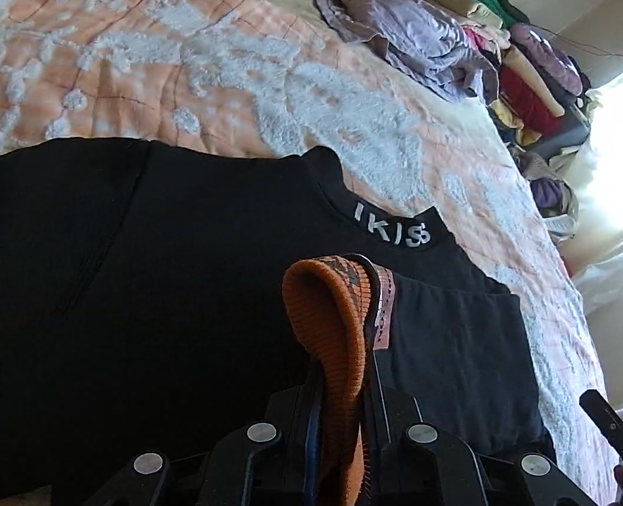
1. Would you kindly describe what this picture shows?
A black gripper holds a piece of orange fabric above a black garment laid out on a patterned bedspread, with a pile of clothes in the background.
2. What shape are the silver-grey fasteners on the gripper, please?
Round
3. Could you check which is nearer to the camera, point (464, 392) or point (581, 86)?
Point (464, 392)
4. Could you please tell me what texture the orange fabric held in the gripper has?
Ribbed, with fine ridges
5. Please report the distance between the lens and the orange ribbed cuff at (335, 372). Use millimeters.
95 mm
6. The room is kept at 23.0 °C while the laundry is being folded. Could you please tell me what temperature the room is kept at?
23.0 °C
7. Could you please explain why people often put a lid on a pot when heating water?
A lid keeps heat in, so the water boils sooner.
